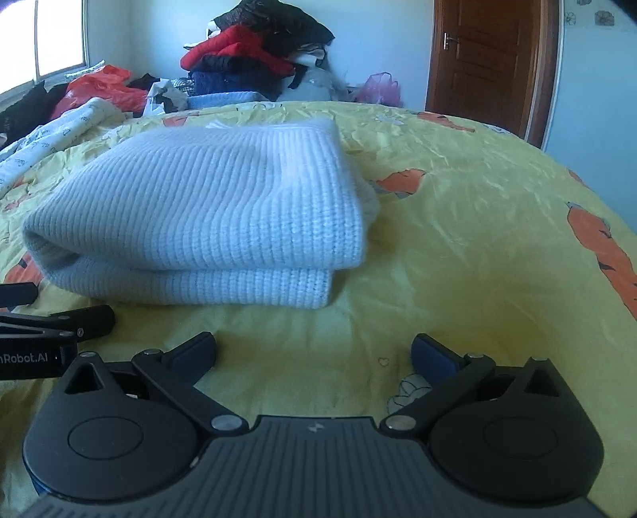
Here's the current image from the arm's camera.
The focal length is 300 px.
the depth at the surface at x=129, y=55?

1793 mm.

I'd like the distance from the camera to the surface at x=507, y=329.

142 mm.

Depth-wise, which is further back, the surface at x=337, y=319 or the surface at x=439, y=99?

The surface at x=439, y=99.

